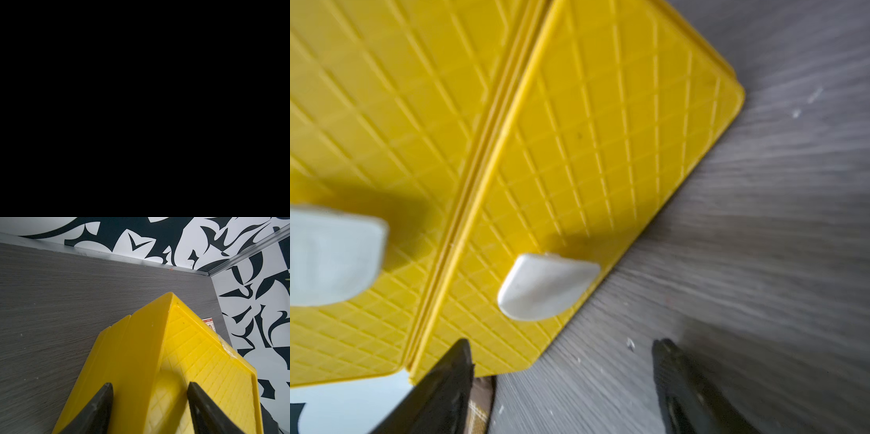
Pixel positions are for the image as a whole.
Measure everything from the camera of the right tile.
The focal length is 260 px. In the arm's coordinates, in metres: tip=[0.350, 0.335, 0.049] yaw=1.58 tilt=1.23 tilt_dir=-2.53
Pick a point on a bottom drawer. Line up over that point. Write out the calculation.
Bottom drawer: at (613, 125)
Where the gripper would land: (634, 348)
Error right in the image ≈ 0.045 m (as if seen from straight overhead; perspective puts the point's pixel left of the landing spot)
Error up in the image ≈ 0.058 m
Image right, in the arm's axes = (cos(yaw), sin(yaw)) = (cos(1.58), sin(1.58)) = (-0.009, 1.000)
Image up, in the arm's axes = (-sin(yaw), cos(yaw)) = (-1.000, -0.009)
Move = error right * image right + error up * image up = 0.045 * (-0.009, 1.000) + 0.058 * (-1.000, -0.009) = (-0.058, 0.044) m
New position = tip + move = (0.350, 0.335) + (-0.058, 0.044) = (0.292, 0.379) m
Length of the move = sqrt((-0.058)^2 + 0.044^2) = 0.073 m
Lined up before moving (within 0.02 m)? 0.073 >= 0.02, so no
